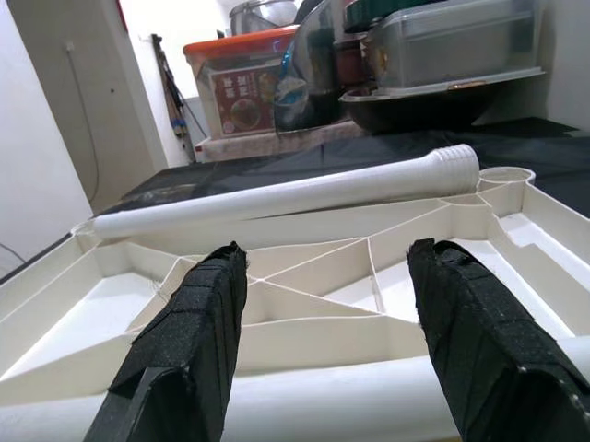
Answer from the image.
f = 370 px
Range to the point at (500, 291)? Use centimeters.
Approx. 7.4 cm
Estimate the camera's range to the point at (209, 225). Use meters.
Approx. 0.382 m
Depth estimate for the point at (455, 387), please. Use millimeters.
Approx. 78 mm
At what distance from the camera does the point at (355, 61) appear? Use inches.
Approx. 44.4 in
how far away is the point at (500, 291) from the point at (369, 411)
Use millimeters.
Approx. 81 mm
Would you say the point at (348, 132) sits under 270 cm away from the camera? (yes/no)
Yes
